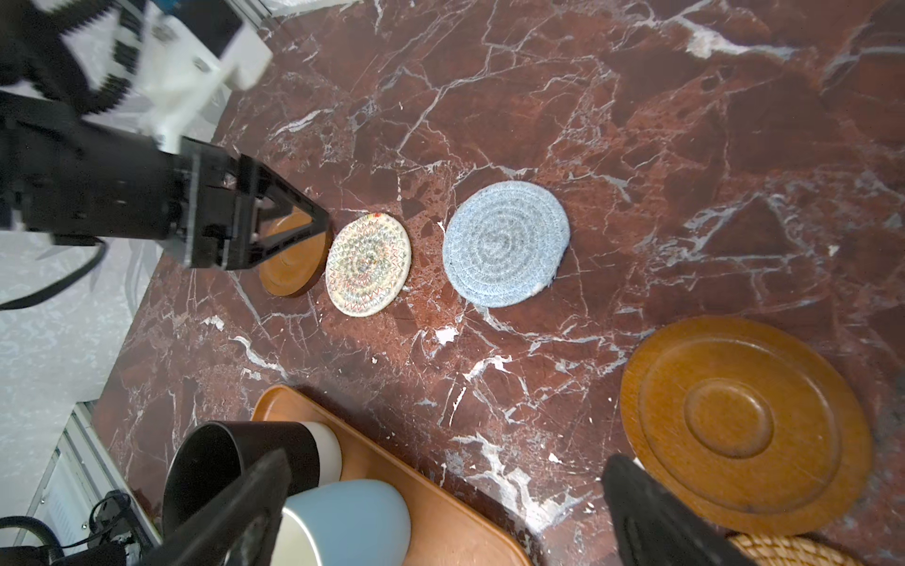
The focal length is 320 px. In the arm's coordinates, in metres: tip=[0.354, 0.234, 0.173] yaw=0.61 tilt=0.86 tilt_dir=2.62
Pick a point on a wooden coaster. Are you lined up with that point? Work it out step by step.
Wooden coaster: pixel (746, 425)
Spot straight below the gripper: (534, 419)
Error right in the image: about 0.120 m
Error up in the image: about 0.002 m
Image right, in the arm's axes = (cos(yaw), sin(yaw)) = (cos(0.61), sin(0.61)) = (0.820, 0.573)
Image up, in the arm's axes = (-sin(yaw), cos(yaw)) = (-0.573, 0.820)
Move = error right * image right + error up * image up = 0.120 * (0.820, 0.573) + 0.002 * (-0.573, 0.820) = (0.097, 0.070) m
Target = tip + move = (0.354, 0.234) + (0.097, 0.070) = (0.451, 0.304) m
Distance to move = sqrt(0.097^2 + 0.070^2) = 0.120 m
Lined up (within 0.02 m)? 0.120 >= 0.02, so no
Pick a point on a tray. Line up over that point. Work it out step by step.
Tray: pixel (454, 537)
Spot straight below the gripper: (534, 419)
Error right in the image: about -0.065 m
Error up in the image: about -0.078 m
Image right, in the arm's axes = (cos(yaw), sin(yaw)) = (cos(0.61), sin(0.61)) = (0.820, 0.573)
Image up, in the arm's axes = (-sin(yaw), cos(yaw)) = (-0.573, 0.820)
Move = error right * image right + error up * image up = -0.065 * (0.820, 0.573) + (-0.078) * (-0.573, 0.820) = (-0.009, -0.101) m
Target = tip + move = (0.354, 0.234) + (-0.009, -0.101) = (0.345, 0.133) m
Distance to move = sqrt((-0.009)^2 + (-0.101)^2) = 0.101 m
Lined up to begin with (within 0.02 m)? 0.101 >= 0.02, so no
